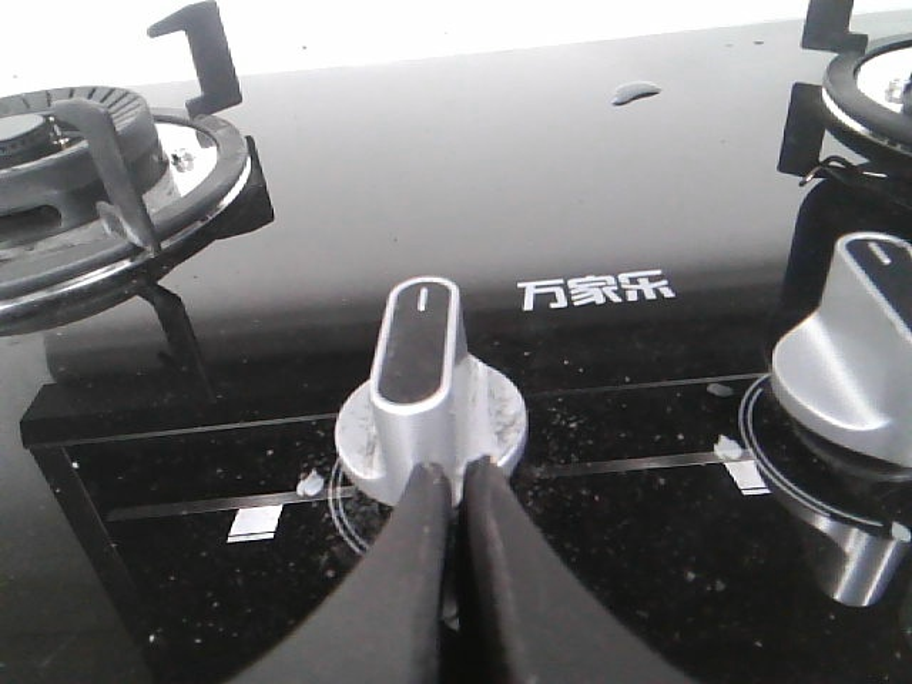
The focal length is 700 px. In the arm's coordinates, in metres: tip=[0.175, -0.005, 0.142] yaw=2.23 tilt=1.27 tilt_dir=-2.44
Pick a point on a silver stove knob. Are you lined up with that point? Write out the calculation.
Silver stove knob: pixel (423, 386)
Where the gripper would land, going straight down: (471, 621)
Error right in the picture ≈ -0.005 m
Error up in the picture ≈ 0.021 m
Picture right, in the arm's axes = (cos(yaw), sin(yaw)) = (cos(2.23), sin(2.23)) = (-0.612, 0.790)
Picture up, in the arm's axes = (-sin(yaw), cos(yaw)) = (-0.790, -0.612)
Move = error right × picture right + error up × picture up = -0.005 × (-0.612, 0.790) + 0.021 × (-0.790, -0.612) = (-0.014, -0.017) m
Target = tip + move = (0.175, -0.005) + (-0.014, -0.017) = (0.161, -0.022) m
Distance to move = √((-0.014)² + (-0.017)²) = 0.022 m
Lined up (within 0.02 m)? 0.022 ≥ 0.02, so no
